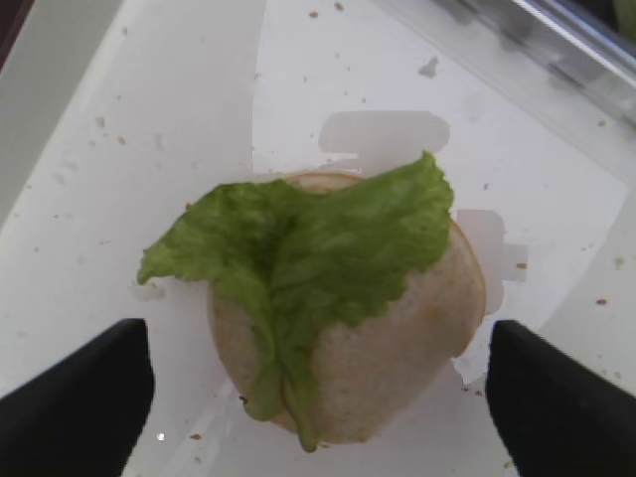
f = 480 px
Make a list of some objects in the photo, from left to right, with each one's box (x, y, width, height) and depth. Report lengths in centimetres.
- clear plastic container: [0, 0, 636, 477]; 16.3 cm
- green lettuce leaf: [138, 154, 315, 297]; 13.3 cm
- round bread slice: [208, 173, 277, 270]; 15.8 cm
- clear plastic container: [440, 0, 196, 123]; 10.7 cm

